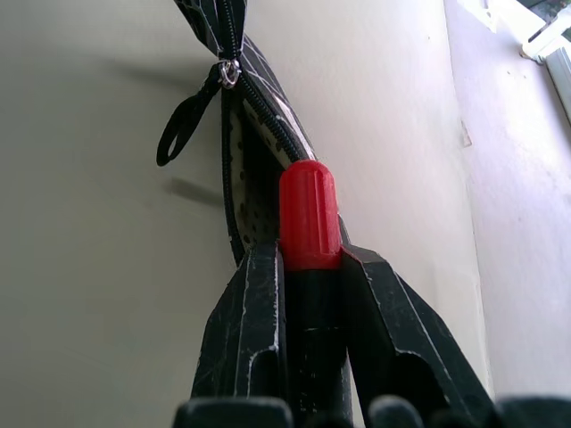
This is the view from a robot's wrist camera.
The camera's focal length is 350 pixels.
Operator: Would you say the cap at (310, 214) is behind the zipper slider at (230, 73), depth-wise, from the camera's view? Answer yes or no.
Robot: no
